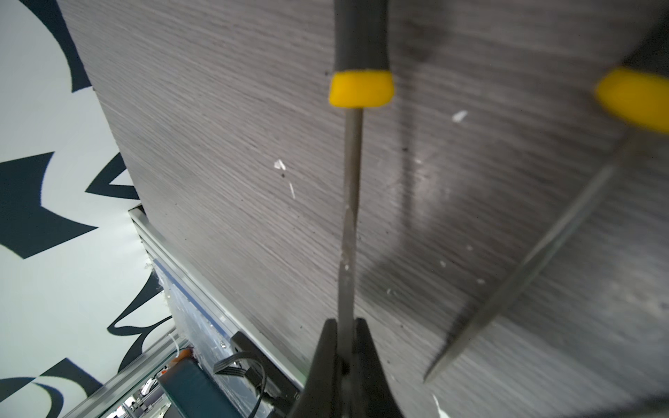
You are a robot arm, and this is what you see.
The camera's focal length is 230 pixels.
Operator: How far away does the spot at pixel (271, 229) sit from the point where this was shot in cm? A rough figure will do. Write numbers in words.
Robot: Twelve centimetres.
Operator: How far is the spot at pixel (417, 326) from me, looking through this camera in cm? A rough figure will do. Write numbers in words.
Robot: Nine centimetres.
Operator: Which has the larger depth value, the spot at pixel (452, 275) or the spot at pixel (78, 327)?
Robot: The spot at pixel (78, 327).
